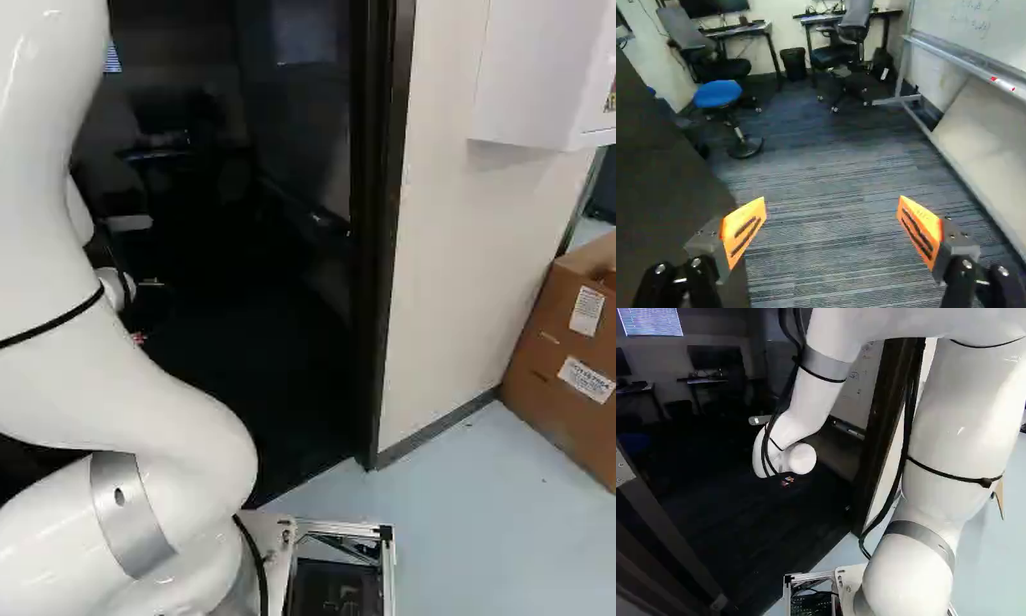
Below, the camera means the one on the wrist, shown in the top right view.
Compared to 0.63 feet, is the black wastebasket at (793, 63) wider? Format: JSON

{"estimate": true}

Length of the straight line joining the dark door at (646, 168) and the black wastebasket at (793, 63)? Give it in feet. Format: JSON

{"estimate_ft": 8.4}

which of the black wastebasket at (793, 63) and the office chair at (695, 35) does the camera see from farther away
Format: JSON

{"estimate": "black wastebasket"}

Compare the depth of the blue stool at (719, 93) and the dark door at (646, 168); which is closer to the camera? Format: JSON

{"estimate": "dark door"}

